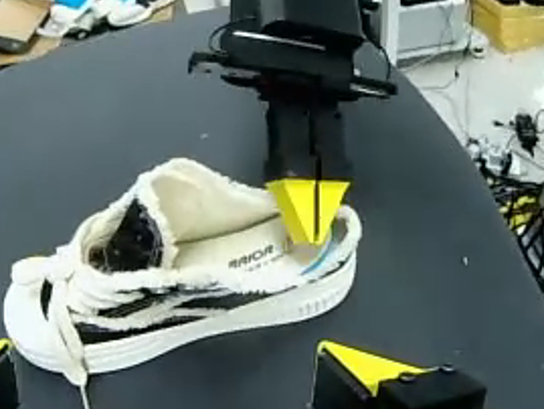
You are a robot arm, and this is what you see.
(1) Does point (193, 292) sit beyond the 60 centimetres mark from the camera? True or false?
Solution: False.
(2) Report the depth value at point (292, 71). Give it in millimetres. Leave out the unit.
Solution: 232
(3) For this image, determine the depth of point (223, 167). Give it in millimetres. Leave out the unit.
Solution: 396
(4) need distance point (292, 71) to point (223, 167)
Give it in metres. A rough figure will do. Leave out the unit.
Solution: 0.18
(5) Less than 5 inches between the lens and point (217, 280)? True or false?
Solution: False.
